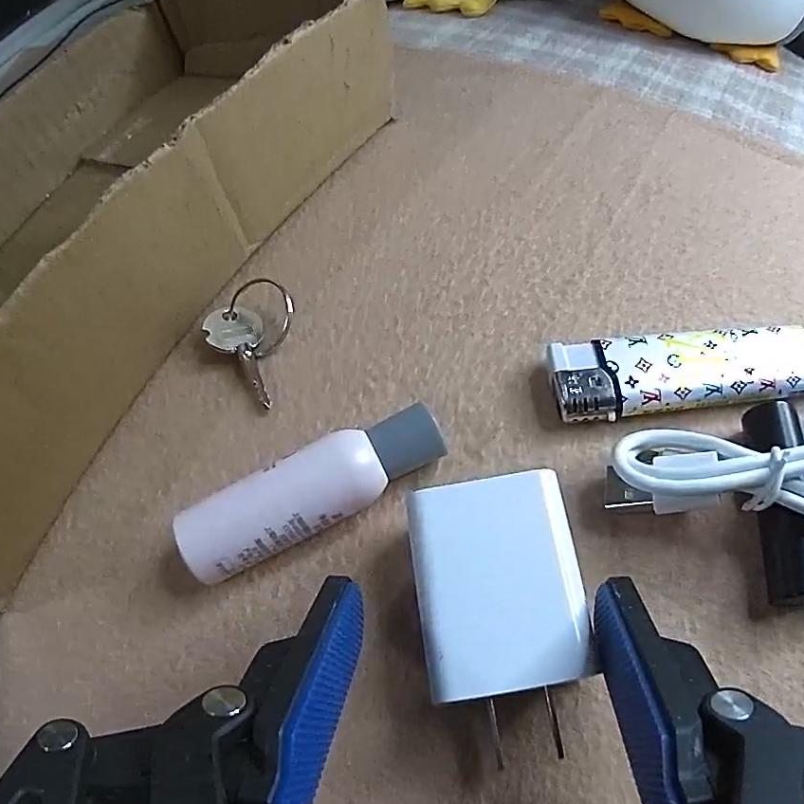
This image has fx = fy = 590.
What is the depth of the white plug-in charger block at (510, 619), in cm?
11.9
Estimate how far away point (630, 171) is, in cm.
19.9
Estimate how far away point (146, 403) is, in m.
0.164
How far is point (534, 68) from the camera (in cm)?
23.4
